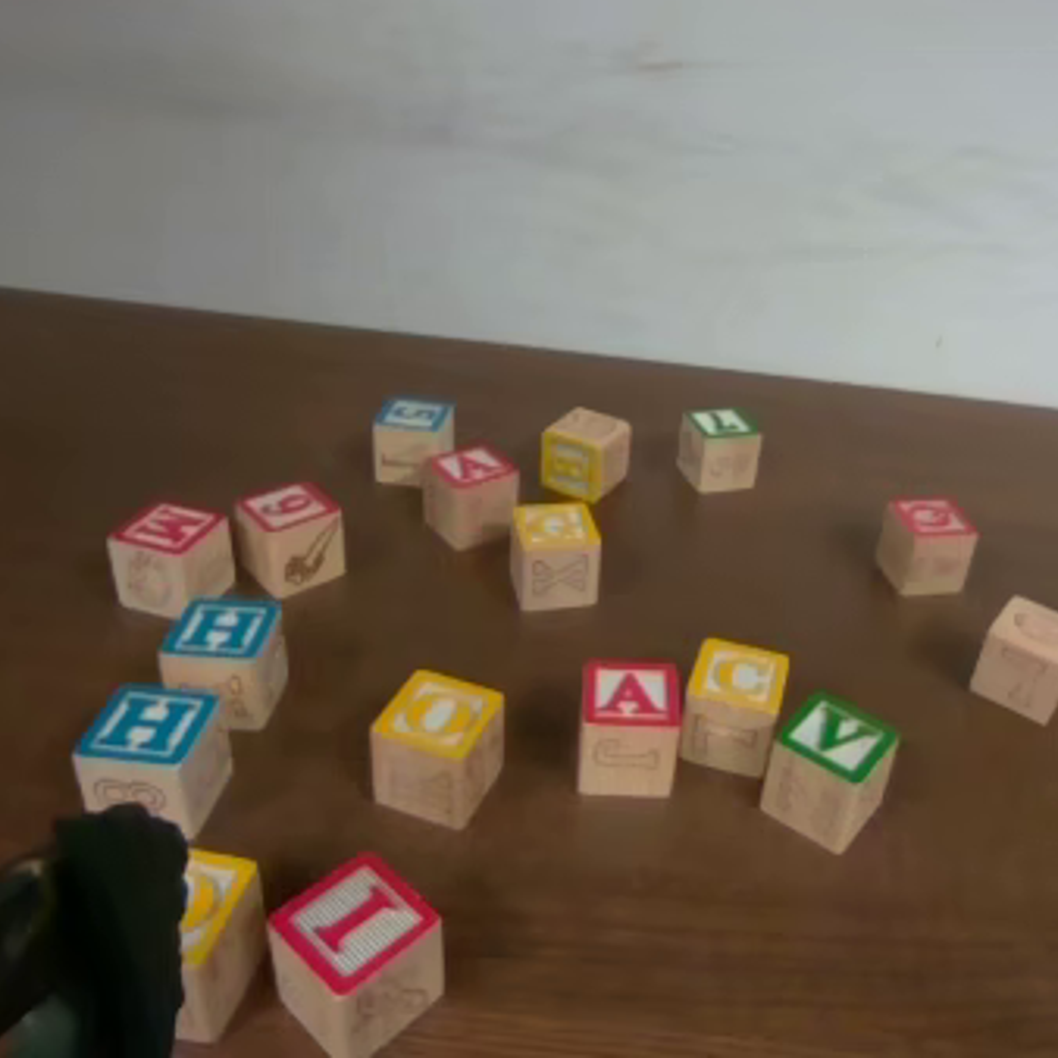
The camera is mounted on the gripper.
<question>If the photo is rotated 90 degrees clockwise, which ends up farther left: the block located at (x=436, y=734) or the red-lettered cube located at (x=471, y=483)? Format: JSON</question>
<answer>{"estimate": "the block"}</answer>
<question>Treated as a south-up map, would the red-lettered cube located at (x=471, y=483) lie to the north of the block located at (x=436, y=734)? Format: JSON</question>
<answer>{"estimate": "no"}</answer>
